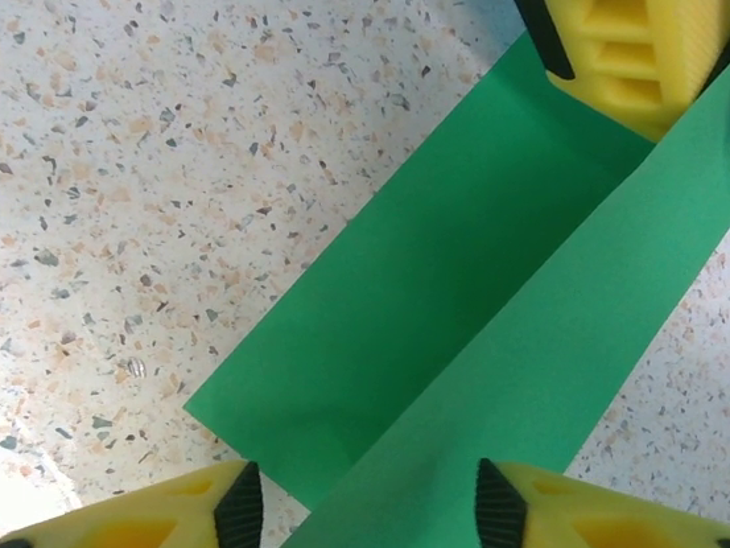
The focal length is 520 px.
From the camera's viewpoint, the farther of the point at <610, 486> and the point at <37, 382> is the point at <610, 486>.
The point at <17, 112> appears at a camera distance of 4 inches.
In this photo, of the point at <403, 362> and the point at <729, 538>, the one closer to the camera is the point at <729, 538>.
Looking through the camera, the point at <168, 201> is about 5 inches away.
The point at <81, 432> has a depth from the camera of 4 inches.
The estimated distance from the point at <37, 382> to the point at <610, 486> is 6 inches.
